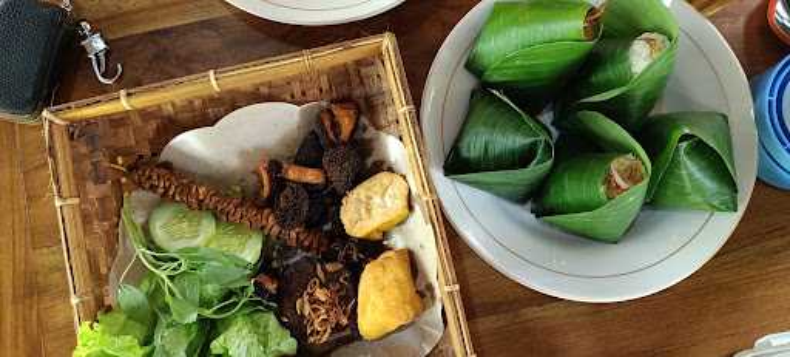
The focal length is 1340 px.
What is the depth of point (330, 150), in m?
0.903
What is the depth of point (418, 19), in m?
0.938
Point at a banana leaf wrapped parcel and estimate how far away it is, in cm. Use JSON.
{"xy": [596, 181], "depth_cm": 85.7}
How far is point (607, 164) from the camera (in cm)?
85.8
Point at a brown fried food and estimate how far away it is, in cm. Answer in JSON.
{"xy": [222, 204], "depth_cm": 90.2}
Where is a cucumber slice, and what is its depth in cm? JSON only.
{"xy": [179, 226], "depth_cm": 90.3}
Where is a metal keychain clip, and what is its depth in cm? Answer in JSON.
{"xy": [97, 53], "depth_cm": 93.0}
